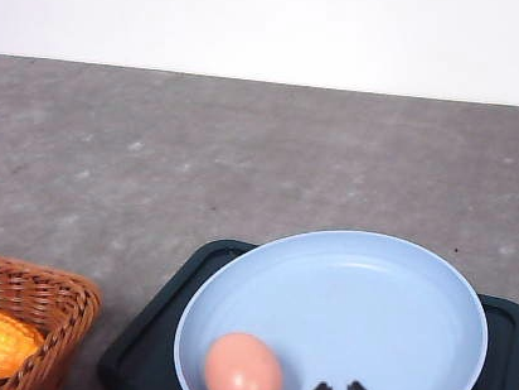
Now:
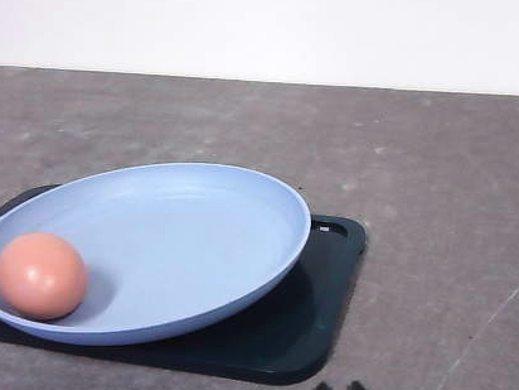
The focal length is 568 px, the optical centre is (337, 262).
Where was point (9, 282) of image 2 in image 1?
[218, 386]
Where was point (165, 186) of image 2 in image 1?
[331, 254]
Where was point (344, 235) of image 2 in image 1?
[511, 324]
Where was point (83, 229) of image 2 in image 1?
[261, 301]
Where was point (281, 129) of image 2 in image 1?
[428, 165]
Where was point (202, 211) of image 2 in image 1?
[367, 285]
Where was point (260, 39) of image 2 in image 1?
[403, 54]
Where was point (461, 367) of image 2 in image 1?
out of view
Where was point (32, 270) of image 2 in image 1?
[238, 377]
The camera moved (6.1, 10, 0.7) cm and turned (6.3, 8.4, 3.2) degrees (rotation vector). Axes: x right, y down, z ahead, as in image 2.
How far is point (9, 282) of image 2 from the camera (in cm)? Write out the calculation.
In image 1: (218, 386)
Lens distortion: small
With the camera's turn undone = (218, 386) rotated by (-6.3, -8.4, -3.2) degrees = (132, 470)
Parallax in y = 470 − 282 = 188 px
Pixels from centre = 470 − 262 = 208 px
Depth = (focal length × move down − pixels from centre × move ahead) ÷ parallax = (568 × 10 − 208 × 0.7) ÷ 188 = (5680 − 145.6) ÷ 188 = 5534.4 ÷ 188 = 29.4 cm
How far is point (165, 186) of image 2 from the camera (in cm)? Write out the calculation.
In image 1: (331, 254)
Lens distortion: small
With the camera's turn undone = (331, 254) rotated by (-6.3, -8.4, -3.2) degrees = (248, 320)
Parallax in y = 320 − 186 = 134 px
Pixels from centre = 320 − 262 = 58 px
Depth = (focal length × move down − pixels from centre × move ahead) ÷ parallax = (568 × 10 − 58 × 0.7) ÷ 134 = (5680 − 40.6) ÷ 134 = 5639.4 ÷ 134 = 42.1 cm
